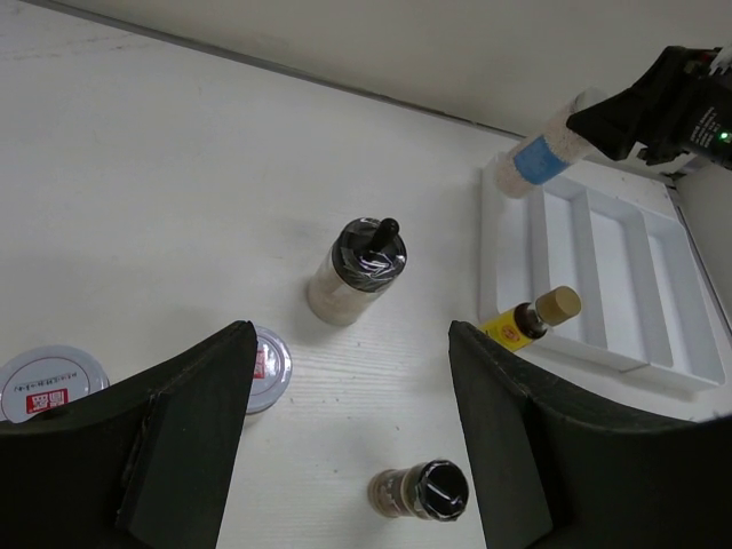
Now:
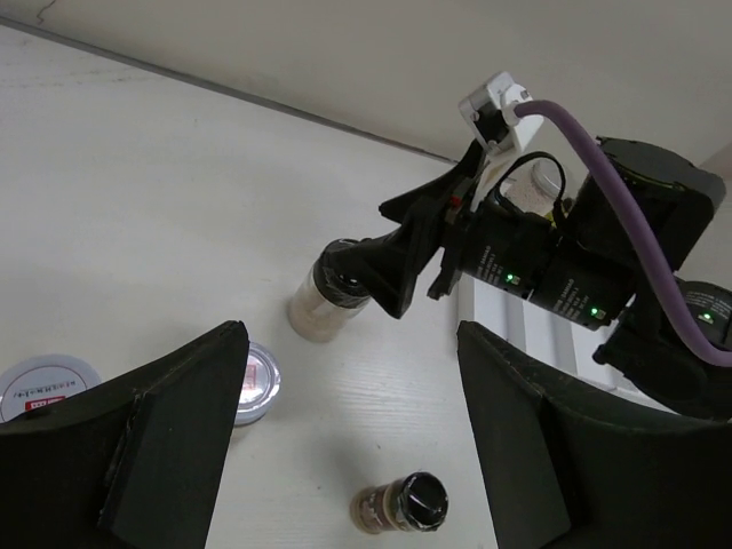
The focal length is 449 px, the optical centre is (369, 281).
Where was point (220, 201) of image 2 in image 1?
[228, 175]
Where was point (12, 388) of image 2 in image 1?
[12, 381]
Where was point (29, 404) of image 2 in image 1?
[30, 398]
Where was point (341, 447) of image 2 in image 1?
[358, 430]
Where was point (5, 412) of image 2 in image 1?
[6, 407]
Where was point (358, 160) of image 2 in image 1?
[373, 126]
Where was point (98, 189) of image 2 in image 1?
[101, 166]
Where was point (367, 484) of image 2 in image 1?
[385, 467]
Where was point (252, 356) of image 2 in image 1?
[263, 344]
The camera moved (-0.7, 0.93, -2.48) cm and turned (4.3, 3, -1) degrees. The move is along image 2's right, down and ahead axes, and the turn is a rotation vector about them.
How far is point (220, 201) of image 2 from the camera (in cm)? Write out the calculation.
In image 1: (228, 175)
Lens distortion: small
With the camera's turn undone = (228, 175) rotated by (-4.3, -3, 1) degrees = (206, 206)
Shift in x = 206 - 220 = -14 px
Pixels from centre = 206 - 369 = -163 px
Depth = (focal length × move right - pixels from centre × move ahead) / shift = (449 × (-0.7) - (-163) × (-2.48)) / (-14) = (-314.3 - 404.24) / (-14) = -718.54 / (-14) = 51.3 cm
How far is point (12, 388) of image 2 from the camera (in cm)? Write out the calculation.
In image 1: (12, 381)
Lens distortion: small
With the camera's turn undone = (12, 381) rotated by (-4.3, -3, 1) degrees = (-38, 416)
Shift in x = -38 - 12 = -50 px
Pixels from centre = -38 - 369 = -407 px
Depth = (focal length × move right - pixels from centre × move ahead) / shift = (449 × (-0.7) - (-407) × (-2.48)) / (-50) = (-314.3 - 1009.36) / (-50) = -1323.66 / (-50) = 26.5 cm
